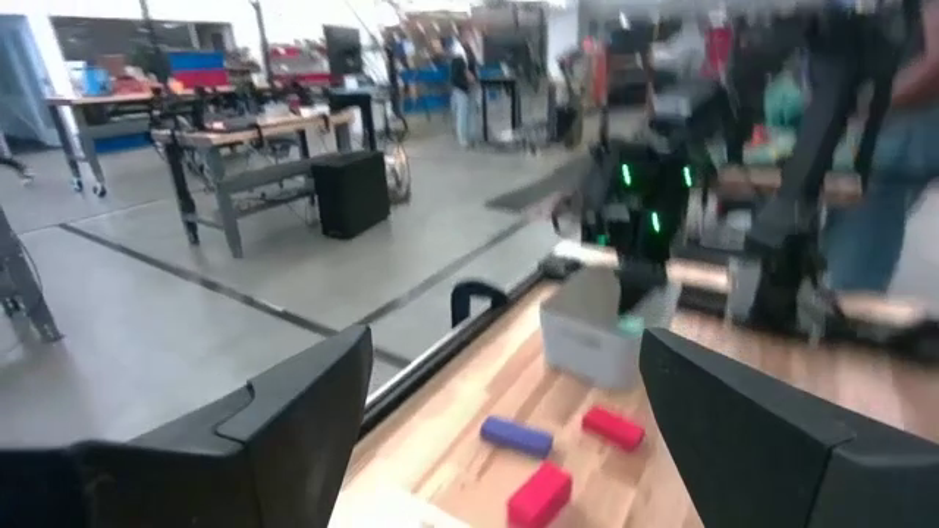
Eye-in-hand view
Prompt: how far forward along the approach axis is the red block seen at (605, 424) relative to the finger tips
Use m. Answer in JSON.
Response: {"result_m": 0.328}

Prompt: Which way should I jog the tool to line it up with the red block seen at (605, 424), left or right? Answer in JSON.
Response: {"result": "right"}

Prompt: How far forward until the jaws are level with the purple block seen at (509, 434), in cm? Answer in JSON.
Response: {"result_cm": 31.7}

